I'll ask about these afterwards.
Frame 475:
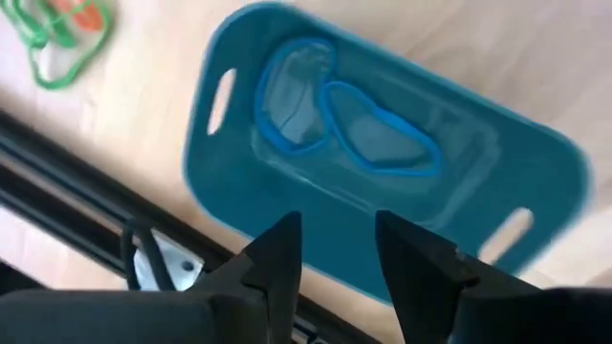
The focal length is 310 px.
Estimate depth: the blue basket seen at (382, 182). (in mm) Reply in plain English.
It's 187 mm away.
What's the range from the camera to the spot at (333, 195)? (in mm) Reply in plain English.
I'd estimate 195 mm.
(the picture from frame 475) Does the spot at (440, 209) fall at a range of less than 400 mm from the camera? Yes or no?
yes
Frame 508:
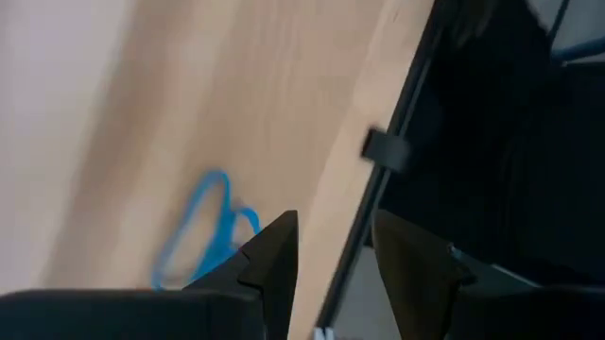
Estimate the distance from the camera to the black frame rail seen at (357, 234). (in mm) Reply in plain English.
Approximately 254 mm.
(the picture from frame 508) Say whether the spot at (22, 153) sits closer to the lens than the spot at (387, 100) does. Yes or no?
yes
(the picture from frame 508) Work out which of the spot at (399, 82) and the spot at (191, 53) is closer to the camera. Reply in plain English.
The spot at (191, 53) is the nearer one.
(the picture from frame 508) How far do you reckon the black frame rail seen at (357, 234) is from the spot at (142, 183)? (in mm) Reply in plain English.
Around 165 mm.
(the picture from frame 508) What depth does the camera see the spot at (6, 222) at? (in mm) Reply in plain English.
The spot at (6, 222) sits about 142 mm away.
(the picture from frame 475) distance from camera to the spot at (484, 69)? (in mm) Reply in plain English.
About 154 mm.
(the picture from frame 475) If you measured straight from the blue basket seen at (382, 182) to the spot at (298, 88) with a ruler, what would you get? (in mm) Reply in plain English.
74 mm
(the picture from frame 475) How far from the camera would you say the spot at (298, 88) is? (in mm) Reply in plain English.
Somewhere near 175 mm.
